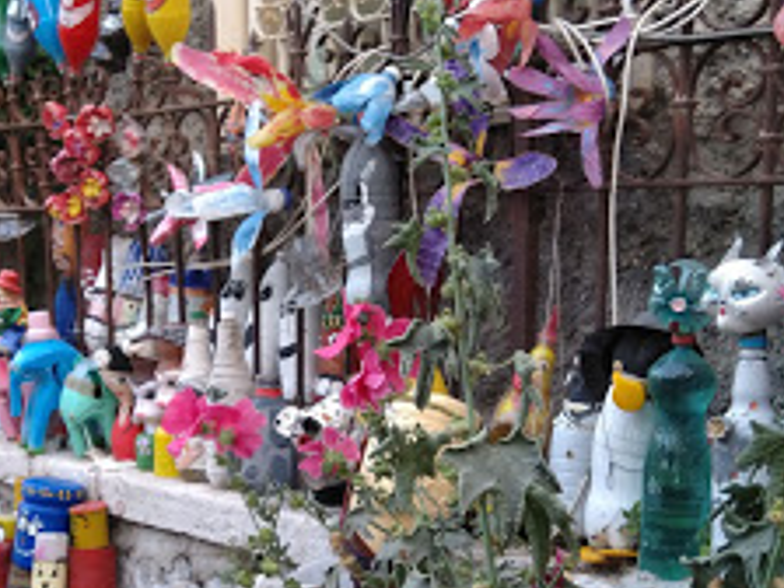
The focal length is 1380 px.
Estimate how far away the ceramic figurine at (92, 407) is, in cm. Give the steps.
Edge pixels: (88, 358), (88, 456)
Physical size ≈ 26.2 cm
Apparent size = 456 - 358 = 98 px
Depth = focal length · physical size / apparent size = 1380 · 26.2 / 98 = 368.9 cm
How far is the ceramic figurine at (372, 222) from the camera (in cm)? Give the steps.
Edge pixels: (363, 139), (363, 301)
Physical size ≈ 33.0 cm
Apparent size = 301 - 139 = 162 px
Depth = focal length · physical size / apparent size = 1380 · 33.0 / 162 = 281.1 cm
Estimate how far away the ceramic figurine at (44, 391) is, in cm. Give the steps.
Edge pixels: (44, 311), (33, 453)
Physical size ≈ 39.2 cm
Apparent size = √((44 - 33)² + (453 - 311)²) = 142 px
Depth = focal length · physical size / apparent size = 1380 · 39.2 / 142 = 381.0 cm
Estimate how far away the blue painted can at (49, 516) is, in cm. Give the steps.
Edge pixels: (28, 477), (28, 569)
Physical size ≈ 23.2 cm
Apparent size = 569 - 477 = 92 px
Depth = focal length · physical size / apparent size = 1380 · 23.2 / 92 = 348.0 cm
